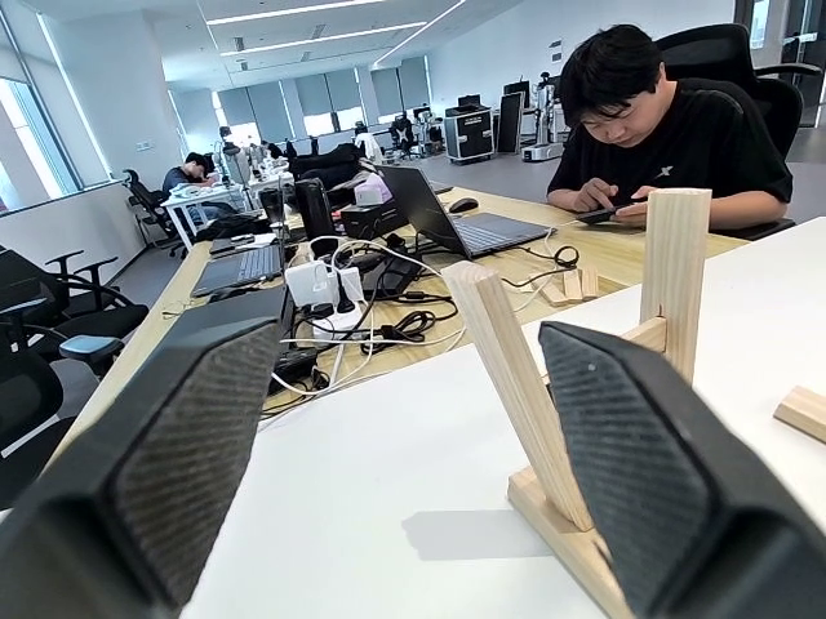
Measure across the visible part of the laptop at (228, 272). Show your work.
True span ≈ 23.0 cm
Endpoints: (199, 280), (280, 259)
Apparent span = √((280 − 199)² + (280 − 259)²) = 84 px
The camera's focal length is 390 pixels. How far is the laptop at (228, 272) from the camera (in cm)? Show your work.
Distance = focal length × true span / apparent span = 390 × 23.0 / 84 = 106.8 cm
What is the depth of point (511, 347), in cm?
22.2
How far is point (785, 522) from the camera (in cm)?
4.3
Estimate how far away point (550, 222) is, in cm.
104.3
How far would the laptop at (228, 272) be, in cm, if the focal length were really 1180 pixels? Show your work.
Distance = focal length × true span / apparent span = 1180 × 23.0 / 84 = 323.1 cm
